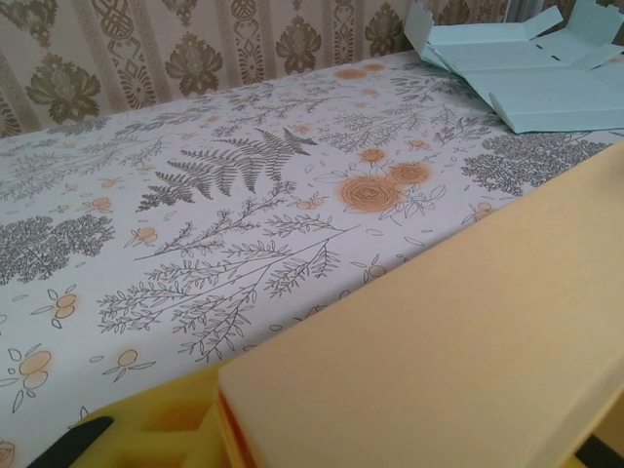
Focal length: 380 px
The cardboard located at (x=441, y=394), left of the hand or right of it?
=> right
